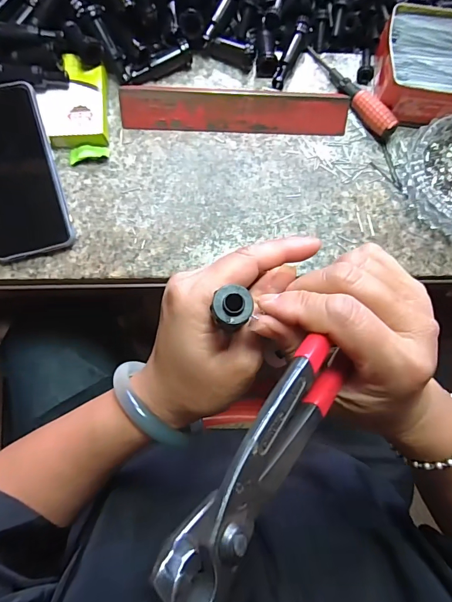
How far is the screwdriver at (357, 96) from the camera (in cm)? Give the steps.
Edges: (307, 48), (392, 133)
Physical span across the line of sight ≈ 12.7 cm
Span in the image = √((392 - 307)² + (133 - 48)²) = 120 px
Focal length ≈ 370 px
Distance = focal length · physical span / span in the image = 370 · 12.7 / 120 = 39.2 cm
